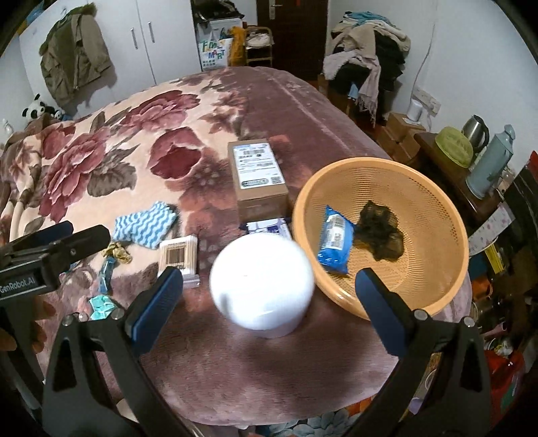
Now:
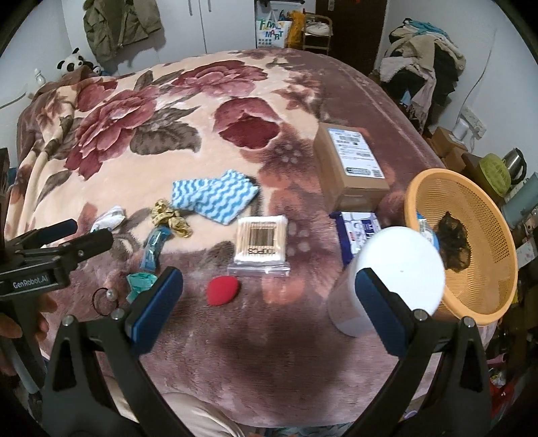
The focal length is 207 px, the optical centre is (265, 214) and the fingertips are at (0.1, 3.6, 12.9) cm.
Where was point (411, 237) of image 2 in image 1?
[266, 243]
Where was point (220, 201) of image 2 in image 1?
[146, 230]
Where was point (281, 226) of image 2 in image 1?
[190, 244]
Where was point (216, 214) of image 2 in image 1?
[145, 241]
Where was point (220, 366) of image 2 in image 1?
[158, 367]
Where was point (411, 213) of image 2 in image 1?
[297, 214]
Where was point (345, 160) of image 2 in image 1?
[243, 174]
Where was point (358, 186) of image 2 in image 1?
[252, 197]
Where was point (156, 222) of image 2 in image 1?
[104, 253]
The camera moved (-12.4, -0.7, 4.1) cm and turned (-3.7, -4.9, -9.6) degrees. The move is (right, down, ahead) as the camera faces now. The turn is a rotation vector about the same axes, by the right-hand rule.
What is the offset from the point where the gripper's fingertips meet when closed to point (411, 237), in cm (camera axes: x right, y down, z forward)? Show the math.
Same point in image 1: (266, 243)
Lens distortion: too large to triangulate
Estimated depth ≈ 15.9 cm
Right of the camera ≈ 13.6 cm
Down from the camera ≈ 2.1 cm
From the fingertips = (right, down, depth) − fingertips = (13.6, 2.1, 15.9) − (0.1, 3.6, 12.9) = (13.5, -1.5, 3.0) cm
Between the fingers? no
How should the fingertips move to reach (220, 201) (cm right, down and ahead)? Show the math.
Same point in image 1: (146, 230)
Lens distortion: too large to triangulate
Estimated depth ≈ 31.9 cm
Right of the camera ≈ -7.1 cm
Down from the camera ≈ -2.1 cm
From the fingertips = (right, down, depth) − fingertips = (-7.1, -2.1, 31.9) − (0.1, 3.6, 12.9) = (-7.2, -5.7, 19.0) cm
Between the fingers? no
